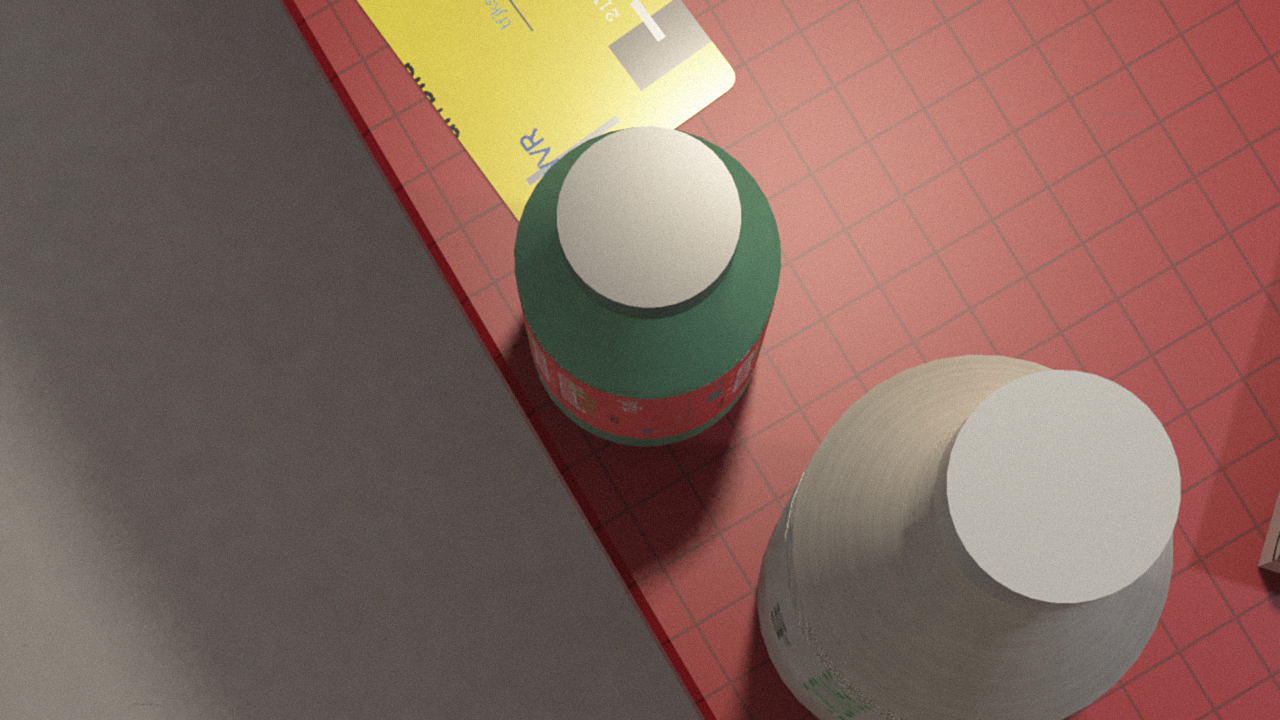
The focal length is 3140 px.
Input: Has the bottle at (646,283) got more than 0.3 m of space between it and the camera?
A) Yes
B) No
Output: A
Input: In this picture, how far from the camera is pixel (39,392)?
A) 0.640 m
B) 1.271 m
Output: B
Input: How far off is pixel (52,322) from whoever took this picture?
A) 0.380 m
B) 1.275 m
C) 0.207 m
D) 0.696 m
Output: B
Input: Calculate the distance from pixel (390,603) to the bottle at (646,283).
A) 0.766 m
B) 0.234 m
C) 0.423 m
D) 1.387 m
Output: A
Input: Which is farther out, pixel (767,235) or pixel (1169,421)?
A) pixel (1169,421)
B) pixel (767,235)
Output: A
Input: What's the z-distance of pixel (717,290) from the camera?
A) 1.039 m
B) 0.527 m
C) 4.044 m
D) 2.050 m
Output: B
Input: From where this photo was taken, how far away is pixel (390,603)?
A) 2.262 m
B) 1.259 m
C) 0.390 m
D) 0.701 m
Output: B
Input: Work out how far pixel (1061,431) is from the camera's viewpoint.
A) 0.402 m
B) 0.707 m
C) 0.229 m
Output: A
